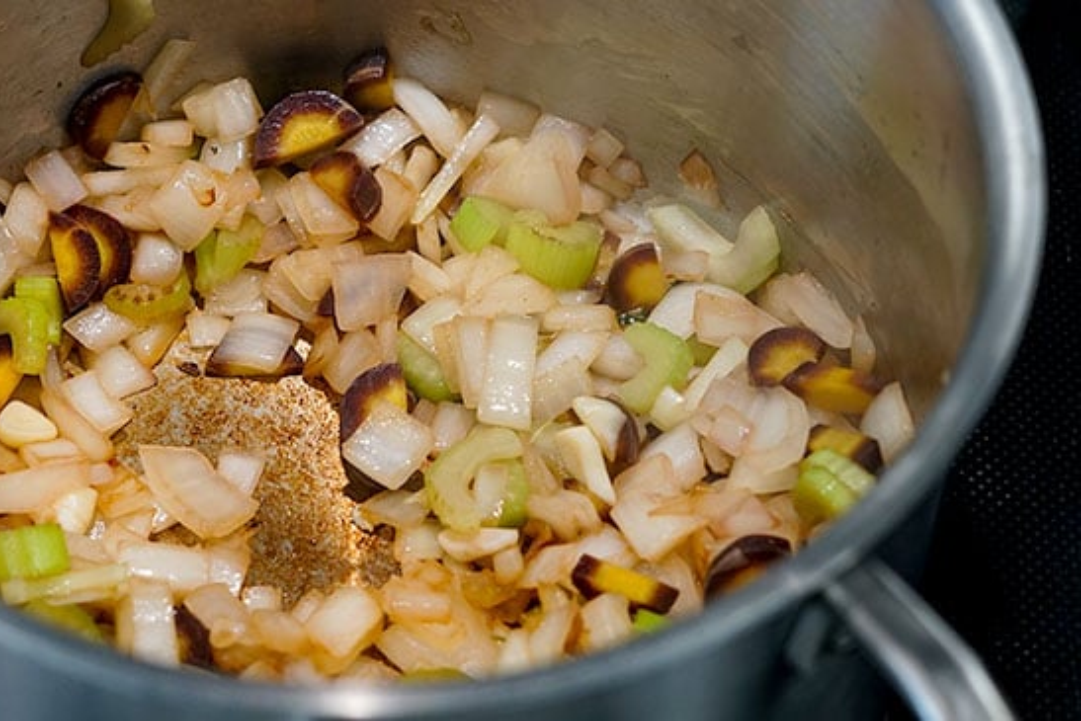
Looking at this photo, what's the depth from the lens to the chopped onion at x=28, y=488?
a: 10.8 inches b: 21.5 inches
b: 21.5 inches
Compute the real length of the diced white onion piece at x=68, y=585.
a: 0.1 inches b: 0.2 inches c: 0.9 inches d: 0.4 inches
c: 0.9 inches
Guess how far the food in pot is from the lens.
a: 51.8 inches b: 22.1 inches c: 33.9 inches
b: 22.1 inches
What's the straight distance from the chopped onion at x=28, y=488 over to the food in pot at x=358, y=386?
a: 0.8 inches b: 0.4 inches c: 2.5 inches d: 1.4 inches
c: 2.5 inches
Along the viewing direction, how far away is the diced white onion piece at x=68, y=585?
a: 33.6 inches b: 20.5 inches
b: 20.5 inches
